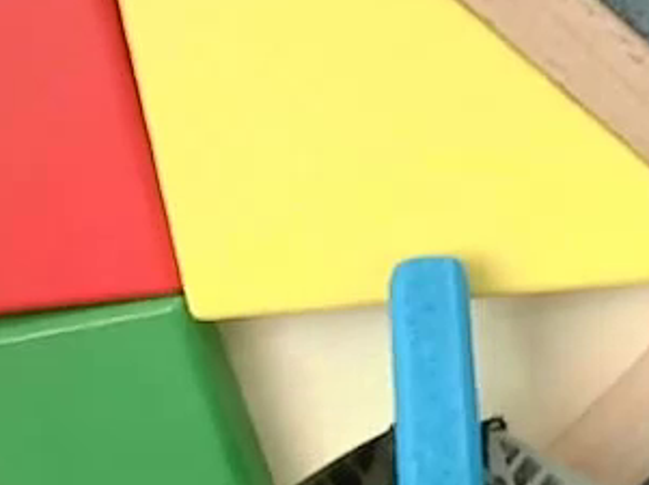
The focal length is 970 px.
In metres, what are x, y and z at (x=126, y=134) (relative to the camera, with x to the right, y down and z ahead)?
(-0.022, -0.012, 0.114)

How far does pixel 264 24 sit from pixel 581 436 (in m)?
0.064

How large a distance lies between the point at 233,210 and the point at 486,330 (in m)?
0.035

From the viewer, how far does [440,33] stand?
4.14 inches

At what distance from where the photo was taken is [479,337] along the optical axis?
0.406 feet

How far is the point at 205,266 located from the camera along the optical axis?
0.385ft

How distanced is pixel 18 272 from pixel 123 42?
0.031m

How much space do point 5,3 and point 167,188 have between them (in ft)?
0.082

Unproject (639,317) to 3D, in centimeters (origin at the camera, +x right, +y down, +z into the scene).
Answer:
(4.0, 0.9, 11.9)

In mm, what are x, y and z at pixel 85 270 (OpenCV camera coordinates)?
(-28, 4, 120)

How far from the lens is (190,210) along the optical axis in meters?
0.116

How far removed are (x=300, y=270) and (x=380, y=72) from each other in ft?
0.082

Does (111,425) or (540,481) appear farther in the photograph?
(111,425)

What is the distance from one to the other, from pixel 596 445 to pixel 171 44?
70mm

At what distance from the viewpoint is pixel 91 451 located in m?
0.129

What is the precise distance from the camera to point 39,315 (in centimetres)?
12.6

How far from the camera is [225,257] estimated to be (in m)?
0.117

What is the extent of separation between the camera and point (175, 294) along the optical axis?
121 mm

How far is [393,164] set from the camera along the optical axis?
0.362 feet
